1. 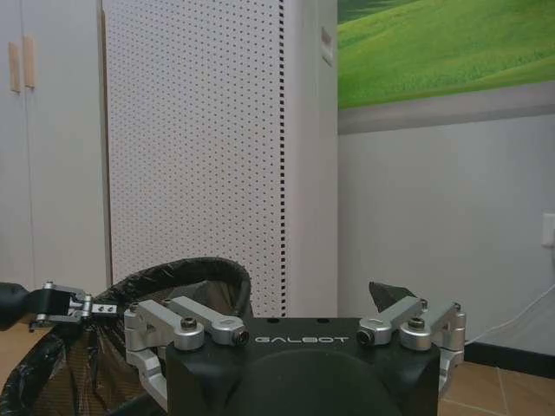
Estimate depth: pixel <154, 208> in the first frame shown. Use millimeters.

About 826 mm from the camera.

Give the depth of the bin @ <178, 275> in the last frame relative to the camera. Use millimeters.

Depth: 435 mm.

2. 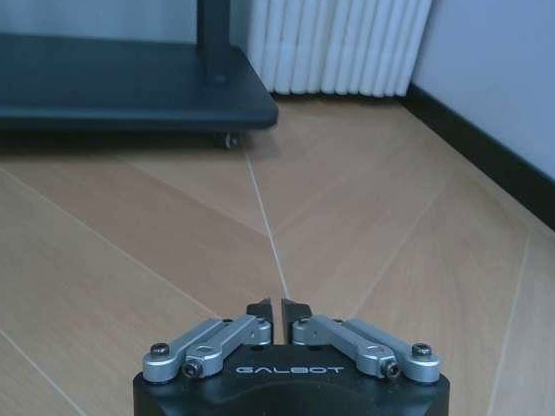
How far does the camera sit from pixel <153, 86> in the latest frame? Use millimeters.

Close to 648 mm.

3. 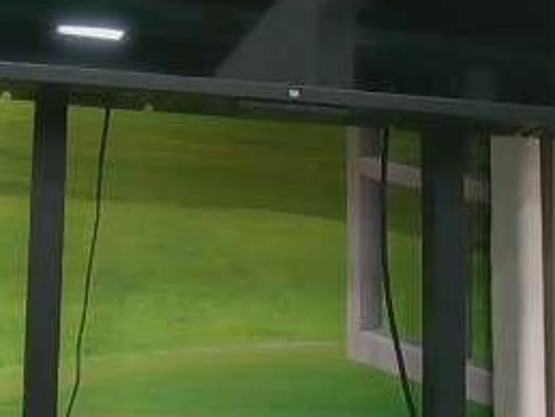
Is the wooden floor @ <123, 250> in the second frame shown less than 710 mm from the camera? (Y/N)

Y

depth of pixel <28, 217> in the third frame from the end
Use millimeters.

Its depth is about 1165 mm.

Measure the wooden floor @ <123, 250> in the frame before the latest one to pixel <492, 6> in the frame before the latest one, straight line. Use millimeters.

Looks like 755 mm.

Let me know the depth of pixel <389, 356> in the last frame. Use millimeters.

Maybe 1211 mm.

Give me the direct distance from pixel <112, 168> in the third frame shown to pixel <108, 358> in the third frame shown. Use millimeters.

That's roughly 263 mm.

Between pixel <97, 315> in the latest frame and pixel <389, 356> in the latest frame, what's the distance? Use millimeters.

It comes to 416 mm.

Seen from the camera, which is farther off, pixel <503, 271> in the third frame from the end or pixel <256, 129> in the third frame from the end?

Pixel <503, 271> in the third frame from the end is farther.

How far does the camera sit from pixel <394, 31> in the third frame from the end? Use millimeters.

I'd estimate 1030 mm.

